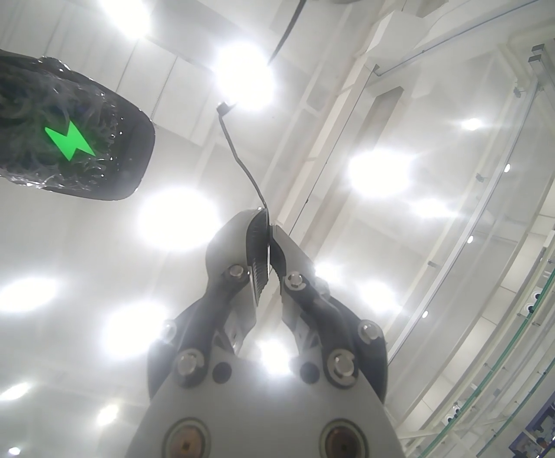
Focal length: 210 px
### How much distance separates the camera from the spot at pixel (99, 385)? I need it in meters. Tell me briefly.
Somewhere near 3.79 metres.

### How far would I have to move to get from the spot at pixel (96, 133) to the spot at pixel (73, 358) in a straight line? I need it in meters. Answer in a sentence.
I get 5.36 metres.

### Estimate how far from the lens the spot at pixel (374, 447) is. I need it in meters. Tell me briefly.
0.05 metres or so.

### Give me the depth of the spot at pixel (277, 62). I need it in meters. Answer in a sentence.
It's roughly 4.02 metres from the lens.

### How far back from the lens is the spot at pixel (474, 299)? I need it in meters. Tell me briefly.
About 3.61 metres.

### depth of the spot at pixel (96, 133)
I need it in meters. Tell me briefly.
Depth: 0.24 metres.

